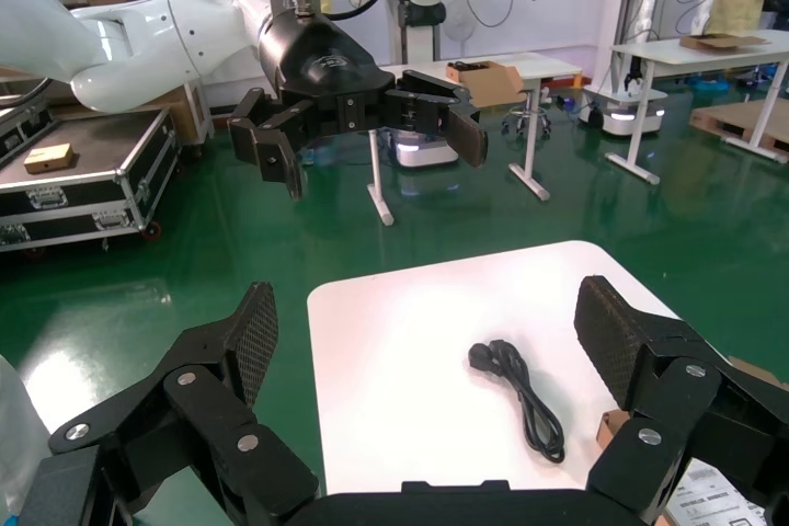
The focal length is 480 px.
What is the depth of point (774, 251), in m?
2.21
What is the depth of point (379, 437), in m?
0.61
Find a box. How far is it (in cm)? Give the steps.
Position in the image: (493, 82)
Endpoints: (483, 62), (488, 105)
Size in pixels = sqrt((488 - 483)^2 + (105 - 62)^2) = 43 px
Actual size: about 20.9 cm
Distance from the camera = focal length * actual size / size in pixels = 480 * 20.9 / 43 = 233.3 cm
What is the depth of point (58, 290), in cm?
215.2
